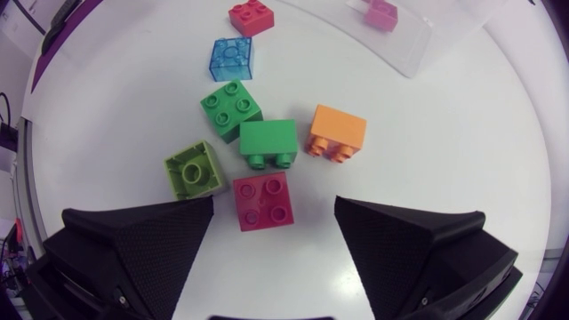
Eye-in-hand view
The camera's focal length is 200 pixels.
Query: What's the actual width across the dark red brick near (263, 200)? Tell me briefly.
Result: About 32 millimetres, judging by the image.
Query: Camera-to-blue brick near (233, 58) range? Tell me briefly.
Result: 139 millimetres or so.
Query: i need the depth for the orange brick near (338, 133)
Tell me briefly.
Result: Depth: 110 millimetres.
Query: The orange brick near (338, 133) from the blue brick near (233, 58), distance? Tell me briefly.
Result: 95 millimetres
